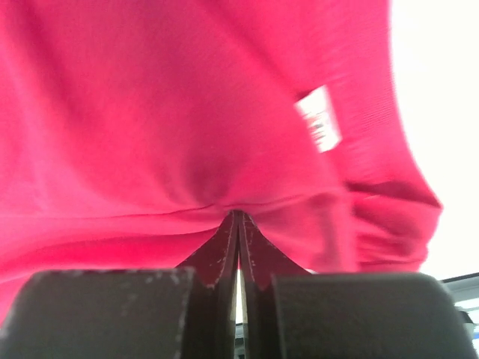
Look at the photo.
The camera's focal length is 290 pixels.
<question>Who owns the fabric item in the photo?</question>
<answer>The photo doesn't show who owns it, so I can't tell.</answer>
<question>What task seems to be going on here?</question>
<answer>The gripper seems to be grasping or handling a piece of cloth, perhaps to move or fold it.</answer>
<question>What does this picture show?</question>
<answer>A dark two-fingered gripper is at a bright pinkish-red piece of fabric with a small white tag, lying on a white surface.</answer>
<question>Estimate the distance between the camera and the small white label at <319, 118>. No need to be exact.</question>
<answer>5 inches</answer>
